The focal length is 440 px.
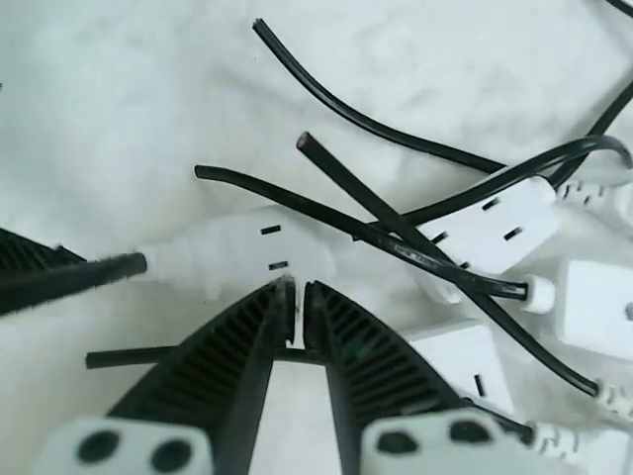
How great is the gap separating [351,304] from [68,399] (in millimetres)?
108

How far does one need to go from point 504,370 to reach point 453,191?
2.64 inches

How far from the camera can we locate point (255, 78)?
0.589 ft

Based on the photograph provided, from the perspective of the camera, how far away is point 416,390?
0.291ft

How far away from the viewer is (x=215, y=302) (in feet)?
0.524

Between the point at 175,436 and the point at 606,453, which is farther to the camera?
the point at 606,453

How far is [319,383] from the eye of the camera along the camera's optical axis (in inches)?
6.14

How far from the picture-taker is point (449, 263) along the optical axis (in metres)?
0.138

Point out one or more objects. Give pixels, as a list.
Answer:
- thin black cord [130,357]
- white slotted socket [242,252]

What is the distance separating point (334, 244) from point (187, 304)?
5.8 centimetres

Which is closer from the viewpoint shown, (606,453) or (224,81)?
(606,453)

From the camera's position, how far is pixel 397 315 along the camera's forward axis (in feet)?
0.528

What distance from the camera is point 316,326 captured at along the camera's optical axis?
0.122 m

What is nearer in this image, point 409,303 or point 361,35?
point 409,303

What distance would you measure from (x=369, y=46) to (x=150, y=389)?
0.153m

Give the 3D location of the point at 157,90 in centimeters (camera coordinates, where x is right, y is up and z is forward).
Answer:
(-6.7, 5.9, 17.8)

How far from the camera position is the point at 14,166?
6.75 inches

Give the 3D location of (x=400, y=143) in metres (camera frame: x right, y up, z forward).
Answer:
(0.028, 0.036, 0.172)
